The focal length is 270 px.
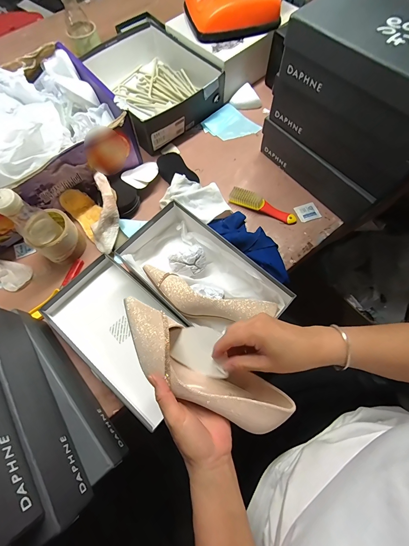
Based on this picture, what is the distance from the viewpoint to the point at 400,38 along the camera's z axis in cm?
37.6

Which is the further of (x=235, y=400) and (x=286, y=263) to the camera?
(x=286, y=263)

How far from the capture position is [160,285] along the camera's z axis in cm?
46.9

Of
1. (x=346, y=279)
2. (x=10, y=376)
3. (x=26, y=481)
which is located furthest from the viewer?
(x=346, y=279)

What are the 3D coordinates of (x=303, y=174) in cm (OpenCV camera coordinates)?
(22.5, -22.5, 61.1)

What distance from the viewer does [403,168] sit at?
1.422 ft

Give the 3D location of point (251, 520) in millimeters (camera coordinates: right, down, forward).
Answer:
(61, 316, 341)

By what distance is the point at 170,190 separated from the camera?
0.603 meters

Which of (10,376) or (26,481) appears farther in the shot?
(10,376)

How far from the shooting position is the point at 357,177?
50.9 centimetres

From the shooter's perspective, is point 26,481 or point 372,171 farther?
point 372,171

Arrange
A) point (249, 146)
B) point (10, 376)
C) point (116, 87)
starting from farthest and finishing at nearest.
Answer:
point (116, 87) > point (249, 146) > point (10, 376)

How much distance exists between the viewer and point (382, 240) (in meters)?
0.923

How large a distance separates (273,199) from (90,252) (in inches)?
17.16

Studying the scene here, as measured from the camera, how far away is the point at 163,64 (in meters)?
0.777

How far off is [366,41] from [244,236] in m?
0.348

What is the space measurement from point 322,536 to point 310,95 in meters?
0.596

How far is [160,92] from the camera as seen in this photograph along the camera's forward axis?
0.736 m

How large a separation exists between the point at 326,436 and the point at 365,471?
95 millimetres

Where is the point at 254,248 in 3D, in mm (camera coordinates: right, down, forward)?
(106, -52, 566)

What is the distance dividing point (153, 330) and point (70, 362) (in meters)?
0.258

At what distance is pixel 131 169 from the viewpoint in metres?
0.645

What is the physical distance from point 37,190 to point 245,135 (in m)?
0.503
